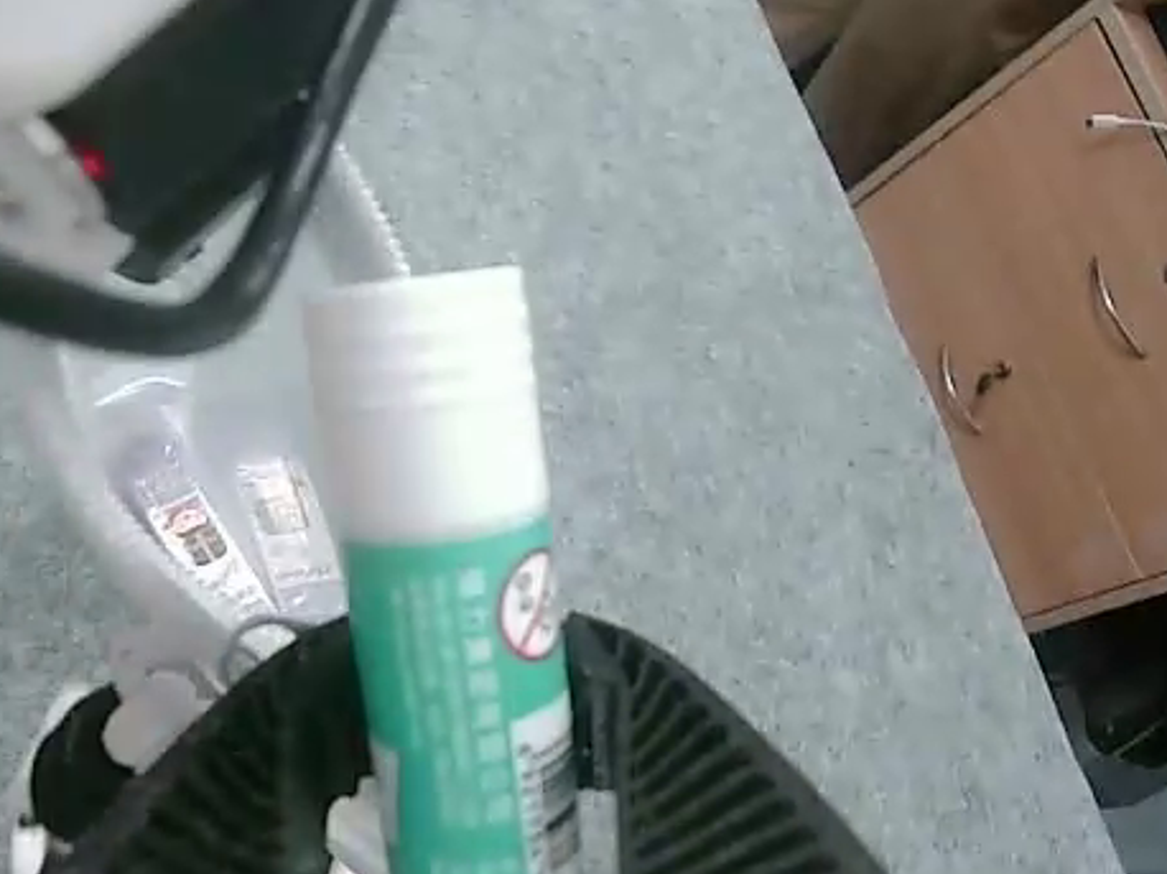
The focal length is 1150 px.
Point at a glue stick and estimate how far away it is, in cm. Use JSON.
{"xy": [419, 360], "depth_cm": 10.9}
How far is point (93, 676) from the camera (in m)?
0.29
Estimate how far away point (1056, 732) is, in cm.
47.4
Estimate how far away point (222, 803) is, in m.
0.10
